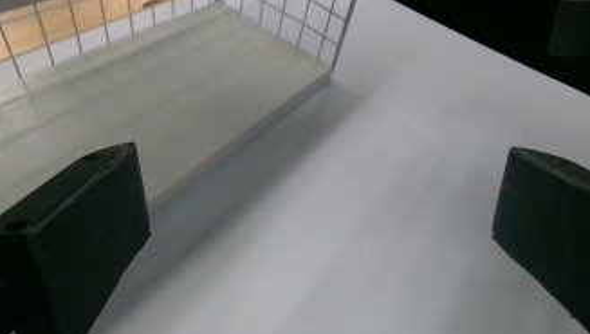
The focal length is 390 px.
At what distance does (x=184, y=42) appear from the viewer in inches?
14.23

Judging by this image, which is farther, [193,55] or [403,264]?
[193,55]

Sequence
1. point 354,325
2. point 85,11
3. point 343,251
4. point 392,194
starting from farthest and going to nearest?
point 85,11 → point 392,194 → point 343,251 → point 354,325

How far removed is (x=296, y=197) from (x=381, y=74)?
196 millimetres

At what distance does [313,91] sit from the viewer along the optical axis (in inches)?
14.44

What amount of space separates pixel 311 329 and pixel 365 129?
0.188 meters

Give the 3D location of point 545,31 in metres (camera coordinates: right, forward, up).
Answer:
(0.395, 0.614, 0.213)

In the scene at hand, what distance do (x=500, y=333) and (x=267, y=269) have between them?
6.07 inches

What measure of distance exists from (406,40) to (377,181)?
0.238 meters

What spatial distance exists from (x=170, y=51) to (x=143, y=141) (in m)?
0.113

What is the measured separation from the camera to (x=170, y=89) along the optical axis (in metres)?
0.315

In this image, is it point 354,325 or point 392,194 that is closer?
point 354,325

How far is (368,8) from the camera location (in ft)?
1.672

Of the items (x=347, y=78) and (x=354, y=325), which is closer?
(x=354, y=325)

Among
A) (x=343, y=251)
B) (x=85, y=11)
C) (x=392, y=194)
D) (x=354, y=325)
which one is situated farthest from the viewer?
(x=85, y=11)

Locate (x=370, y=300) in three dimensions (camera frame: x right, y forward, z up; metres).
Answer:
(0.048, 0.245, -0.084)

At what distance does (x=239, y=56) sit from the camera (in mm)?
363

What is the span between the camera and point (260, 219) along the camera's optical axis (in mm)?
268

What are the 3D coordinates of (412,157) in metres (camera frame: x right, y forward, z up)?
(0.102, 0.339, 0.008)

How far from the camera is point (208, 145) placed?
28.4cm

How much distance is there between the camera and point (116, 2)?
0.415m

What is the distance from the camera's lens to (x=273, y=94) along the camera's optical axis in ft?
1.100

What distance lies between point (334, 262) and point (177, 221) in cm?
10.7
